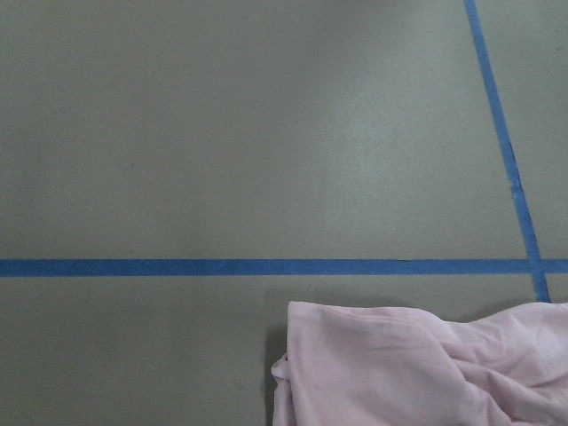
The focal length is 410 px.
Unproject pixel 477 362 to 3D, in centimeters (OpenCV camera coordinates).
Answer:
(11.6, 8.8, 24.8)

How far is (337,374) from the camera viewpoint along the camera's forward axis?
0.758ft

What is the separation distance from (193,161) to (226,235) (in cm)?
5.4

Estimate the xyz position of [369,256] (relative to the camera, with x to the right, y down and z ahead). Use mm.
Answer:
(54, 26, 261)

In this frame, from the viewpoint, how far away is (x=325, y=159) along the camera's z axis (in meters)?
0.279

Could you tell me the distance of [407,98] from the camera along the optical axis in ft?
1.001

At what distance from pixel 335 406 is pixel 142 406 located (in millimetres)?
103

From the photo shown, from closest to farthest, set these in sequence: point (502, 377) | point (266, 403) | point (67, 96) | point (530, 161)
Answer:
point (266, 403) → point (502, 377) → point (67, 96) → point (530, 161)

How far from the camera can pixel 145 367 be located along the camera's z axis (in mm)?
223

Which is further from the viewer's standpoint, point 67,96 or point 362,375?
point 67,96

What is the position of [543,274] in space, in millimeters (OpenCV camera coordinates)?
(173, 39, 274)

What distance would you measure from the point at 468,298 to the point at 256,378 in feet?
0.463

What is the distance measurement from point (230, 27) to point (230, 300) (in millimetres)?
199

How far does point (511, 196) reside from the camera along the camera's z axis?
0.290m

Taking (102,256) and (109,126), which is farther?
(109,126)

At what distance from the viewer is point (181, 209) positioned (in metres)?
0.253

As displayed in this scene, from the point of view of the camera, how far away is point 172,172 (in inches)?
10.27

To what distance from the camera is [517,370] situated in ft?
0.819

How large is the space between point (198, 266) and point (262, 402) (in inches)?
3.29

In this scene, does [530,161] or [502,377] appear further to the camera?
[530,161]

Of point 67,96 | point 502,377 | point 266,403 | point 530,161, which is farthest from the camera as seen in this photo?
point 530,161

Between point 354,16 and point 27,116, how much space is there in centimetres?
24.5

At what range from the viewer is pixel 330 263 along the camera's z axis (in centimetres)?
25.6
